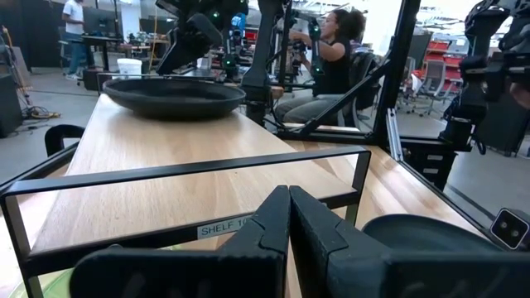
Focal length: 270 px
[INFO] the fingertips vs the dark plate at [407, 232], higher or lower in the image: higher
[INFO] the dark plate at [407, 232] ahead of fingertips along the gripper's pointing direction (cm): 22.9
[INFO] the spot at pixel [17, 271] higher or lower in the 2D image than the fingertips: lower
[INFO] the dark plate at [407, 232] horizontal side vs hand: right
